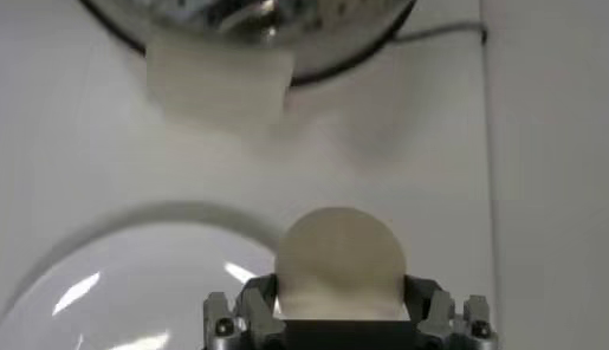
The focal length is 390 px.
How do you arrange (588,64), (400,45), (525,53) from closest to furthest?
(588,64) → (525,53) → (400,45)

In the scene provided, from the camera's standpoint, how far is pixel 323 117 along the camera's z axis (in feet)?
1.479

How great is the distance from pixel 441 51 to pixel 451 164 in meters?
0.148

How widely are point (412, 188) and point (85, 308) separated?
362 millimetres

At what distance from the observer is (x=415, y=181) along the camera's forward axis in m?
0.453

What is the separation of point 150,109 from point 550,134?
1.368 ft

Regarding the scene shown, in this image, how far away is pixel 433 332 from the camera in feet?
0.478

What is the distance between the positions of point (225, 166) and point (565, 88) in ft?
1.159

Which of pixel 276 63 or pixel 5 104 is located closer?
pixel 276 63

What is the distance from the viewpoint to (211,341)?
0.143 meters

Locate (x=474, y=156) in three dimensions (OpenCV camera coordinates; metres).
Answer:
(0.212, -0.023, 0.471)

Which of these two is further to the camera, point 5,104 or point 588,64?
point 5,104

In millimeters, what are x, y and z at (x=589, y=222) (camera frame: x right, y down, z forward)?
(253, 42, 329)

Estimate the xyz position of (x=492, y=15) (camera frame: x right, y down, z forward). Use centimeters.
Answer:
(24.7, -20.8, 50.3)

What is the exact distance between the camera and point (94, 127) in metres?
0.411

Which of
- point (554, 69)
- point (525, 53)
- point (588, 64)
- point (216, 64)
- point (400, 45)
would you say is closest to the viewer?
point (216, 64)

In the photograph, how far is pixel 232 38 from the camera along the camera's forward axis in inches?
9.00

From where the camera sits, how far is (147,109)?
0.422 metres

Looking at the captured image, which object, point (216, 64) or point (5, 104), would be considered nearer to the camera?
point (216, 64)

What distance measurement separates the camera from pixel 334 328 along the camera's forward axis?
156mm

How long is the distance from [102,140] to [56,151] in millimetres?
44

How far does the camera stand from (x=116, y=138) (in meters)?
0.412

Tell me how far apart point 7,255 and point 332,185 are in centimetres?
32.8
